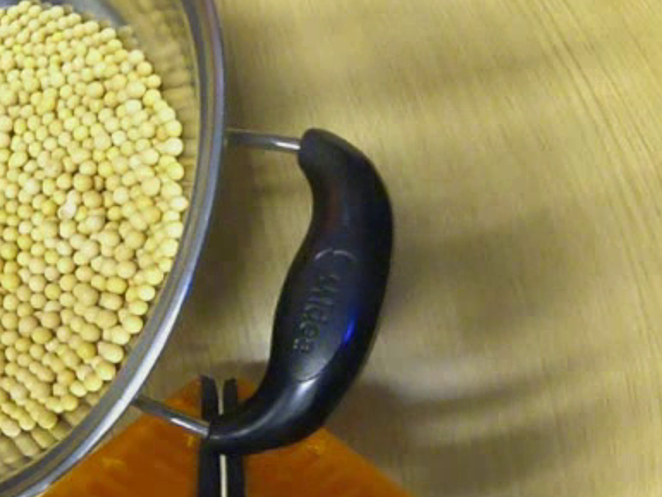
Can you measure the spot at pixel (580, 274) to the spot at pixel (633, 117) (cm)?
7.0 cm

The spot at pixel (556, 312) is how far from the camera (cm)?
17.0 cm

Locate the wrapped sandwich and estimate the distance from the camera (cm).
I don't see any wrapped sandwich in this image.

